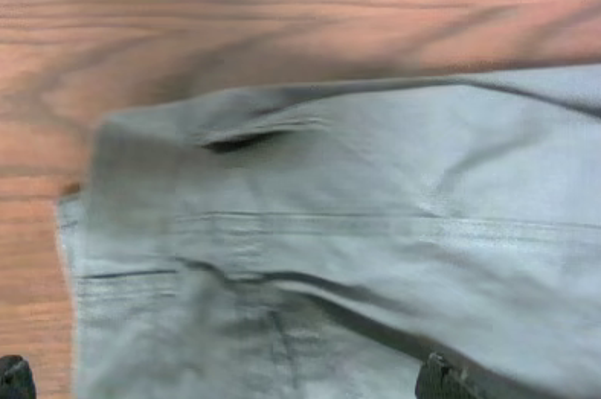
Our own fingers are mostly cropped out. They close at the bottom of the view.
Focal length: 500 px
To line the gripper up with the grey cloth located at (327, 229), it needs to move 5 centimetres right.
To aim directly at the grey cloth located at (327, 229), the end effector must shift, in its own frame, down.
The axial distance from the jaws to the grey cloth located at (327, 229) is 17 centimetres.
